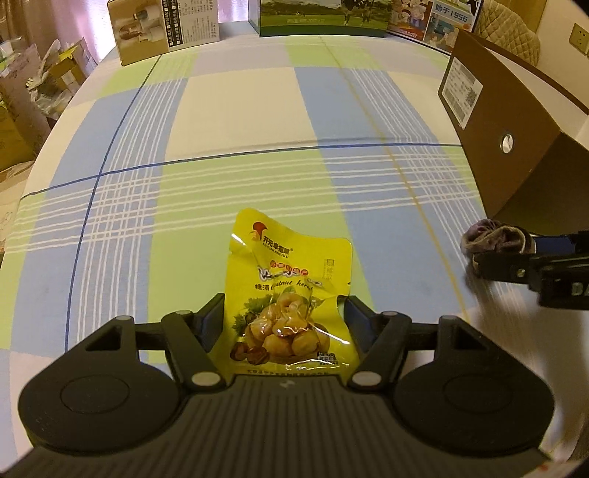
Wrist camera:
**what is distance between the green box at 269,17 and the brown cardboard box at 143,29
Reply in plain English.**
About 21.8 cm.

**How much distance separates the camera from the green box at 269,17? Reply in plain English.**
Approximately 36.9 cm.

